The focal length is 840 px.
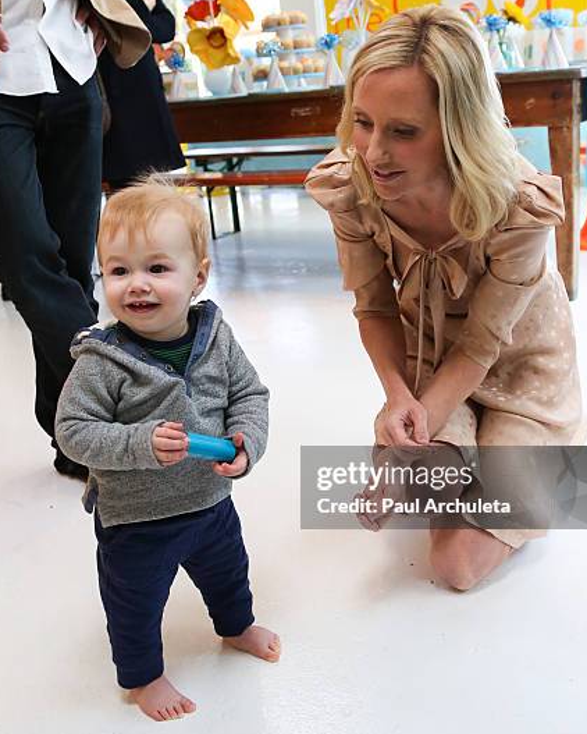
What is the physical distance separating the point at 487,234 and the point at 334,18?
218 centimetres

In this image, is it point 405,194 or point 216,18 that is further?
point 216,18

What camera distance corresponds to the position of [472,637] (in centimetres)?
113

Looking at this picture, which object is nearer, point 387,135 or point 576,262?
point 387,135

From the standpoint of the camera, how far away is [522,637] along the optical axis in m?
1.12

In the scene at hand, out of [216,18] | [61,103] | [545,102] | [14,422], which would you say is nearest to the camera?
[61,103]

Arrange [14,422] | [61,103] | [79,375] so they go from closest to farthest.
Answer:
[79,375] → [61,103] → [14,422]

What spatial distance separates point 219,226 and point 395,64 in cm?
360

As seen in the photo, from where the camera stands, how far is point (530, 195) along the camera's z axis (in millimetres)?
1188

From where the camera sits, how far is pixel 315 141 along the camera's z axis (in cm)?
547

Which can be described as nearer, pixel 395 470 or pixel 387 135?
pixel 387 135

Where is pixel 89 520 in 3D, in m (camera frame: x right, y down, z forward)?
(-0.37, 0.28, 1.53)

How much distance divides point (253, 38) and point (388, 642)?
18.0ft

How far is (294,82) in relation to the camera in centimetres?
348

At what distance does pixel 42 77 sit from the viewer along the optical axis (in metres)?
1.47

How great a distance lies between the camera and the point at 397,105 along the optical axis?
43.4 inches

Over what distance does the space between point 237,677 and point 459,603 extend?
13.0 inches

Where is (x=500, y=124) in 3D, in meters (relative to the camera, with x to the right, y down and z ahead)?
(0.29, -0.34, 1.17)

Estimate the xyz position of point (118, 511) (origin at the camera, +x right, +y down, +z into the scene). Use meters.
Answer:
(-0.20, 0.17, 0.99)

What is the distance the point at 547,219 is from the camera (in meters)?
1.17

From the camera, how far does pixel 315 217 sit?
465cm

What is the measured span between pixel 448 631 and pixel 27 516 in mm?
825

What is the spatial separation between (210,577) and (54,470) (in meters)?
0.76
